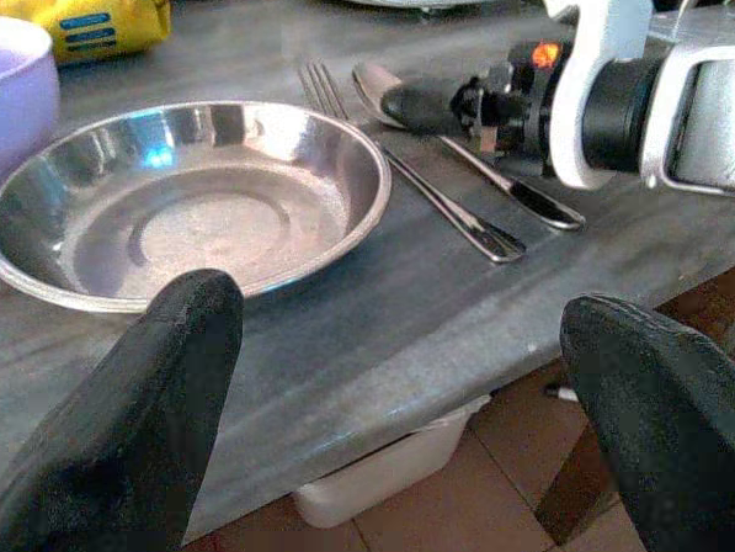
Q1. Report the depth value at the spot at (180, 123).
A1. The depth of the spot at (180, 123) is 24.7 cm.

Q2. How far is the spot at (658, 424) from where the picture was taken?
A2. Seen from the camera, the spot at (658, 424) lies at a depth of 7.2 cm.

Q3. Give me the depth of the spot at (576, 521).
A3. The camera sees the spot at (576, 521) at a depth of 72.8 cm.

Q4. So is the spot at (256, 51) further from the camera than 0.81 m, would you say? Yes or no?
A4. No.

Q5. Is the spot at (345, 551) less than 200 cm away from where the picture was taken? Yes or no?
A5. Yes.

